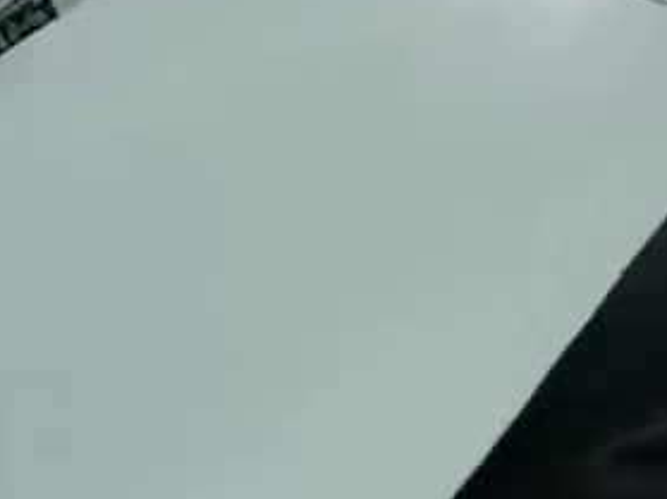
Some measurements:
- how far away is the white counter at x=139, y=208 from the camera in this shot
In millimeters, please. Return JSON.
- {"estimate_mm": 238}
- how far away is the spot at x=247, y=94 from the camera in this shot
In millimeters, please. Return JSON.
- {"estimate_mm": 285}
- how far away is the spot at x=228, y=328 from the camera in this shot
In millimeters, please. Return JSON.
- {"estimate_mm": 176}
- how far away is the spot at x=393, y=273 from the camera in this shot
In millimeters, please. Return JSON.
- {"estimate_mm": 175}
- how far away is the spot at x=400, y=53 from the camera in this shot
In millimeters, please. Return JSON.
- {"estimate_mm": 279}
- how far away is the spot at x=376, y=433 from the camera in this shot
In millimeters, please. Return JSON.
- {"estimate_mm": 139}
